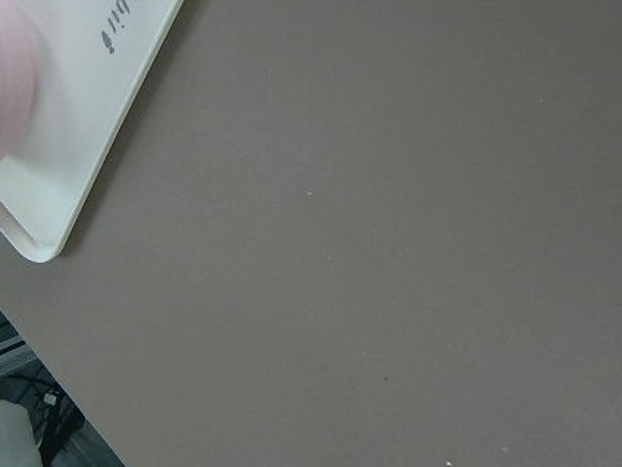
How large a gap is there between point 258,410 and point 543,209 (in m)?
0.243

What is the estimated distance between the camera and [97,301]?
1.750 feet

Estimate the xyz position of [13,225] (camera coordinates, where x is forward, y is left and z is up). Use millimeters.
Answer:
(554, 240, 7)

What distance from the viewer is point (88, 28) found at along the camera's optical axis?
0.462m

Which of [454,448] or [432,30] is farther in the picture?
[454,448]

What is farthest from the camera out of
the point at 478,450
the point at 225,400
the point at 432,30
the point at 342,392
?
the point at 225,400

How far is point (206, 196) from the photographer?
0.452 m

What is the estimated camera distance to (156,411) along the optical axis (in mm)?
530

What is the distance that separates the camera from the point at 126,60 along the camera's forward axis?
0.452 metres

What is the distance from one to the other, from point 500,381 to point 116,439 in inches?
13.10

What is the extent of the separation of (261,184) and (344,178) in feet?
0.193

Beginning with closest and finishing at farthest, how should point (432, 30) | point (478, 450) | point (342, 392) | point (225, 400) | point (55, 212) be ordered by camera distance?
point (432, 30)
point (478, 450)
point (342, 392)
point (225, 400)
point (55, 212)

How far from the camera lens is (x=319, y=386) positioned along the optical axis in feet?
1.456

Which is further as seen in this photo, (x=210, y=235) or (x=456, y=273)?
(x=210, y=235)

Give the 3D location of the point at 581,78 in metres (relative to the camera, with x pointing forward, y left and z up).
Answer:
(0.317, -0.127, 0.073)

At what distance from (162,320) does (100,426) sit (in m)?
0.133

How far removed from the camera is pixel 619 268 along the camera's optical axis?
0.330m

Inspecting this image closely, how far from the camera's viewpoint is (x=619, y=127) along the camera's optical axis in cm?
31.4

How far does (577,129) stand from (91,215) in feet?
1.147

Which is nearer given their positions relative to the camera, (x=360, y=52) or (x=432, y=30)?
(x=432, y=30)

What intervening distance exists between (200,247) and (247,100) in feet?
0.360

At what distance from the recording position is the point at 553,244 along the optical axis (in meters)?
0.344

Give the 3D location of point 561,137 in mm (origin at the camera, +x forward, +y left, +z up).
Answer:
(328, -121, 47)
